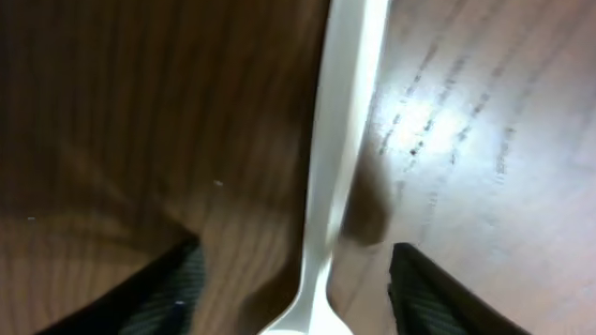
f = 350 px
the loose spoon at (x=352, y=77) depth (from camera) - 2.9 inches
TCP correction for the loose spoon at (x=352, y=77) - right by 0.5 inches / up by 2.1 inches
